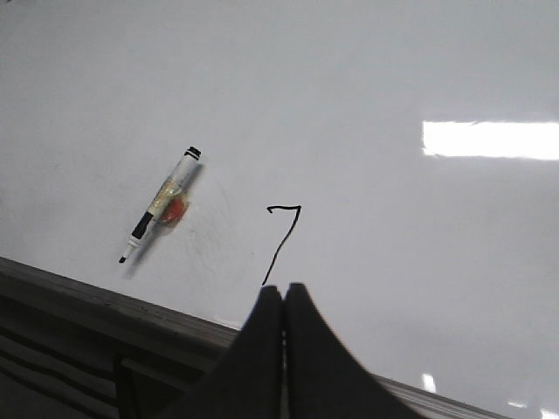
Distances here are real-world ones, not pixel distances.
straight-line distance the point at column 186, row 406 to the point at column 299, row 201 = 13.2 inches
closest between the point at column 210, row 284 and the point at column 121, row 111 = the point at column 210, row 284
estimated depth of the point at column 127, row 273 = 17.8 inches
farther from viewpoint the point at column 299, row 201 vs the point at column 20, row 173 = the point at column 20, row 173
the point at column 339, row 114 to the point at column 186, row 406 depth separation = 13.8 inches
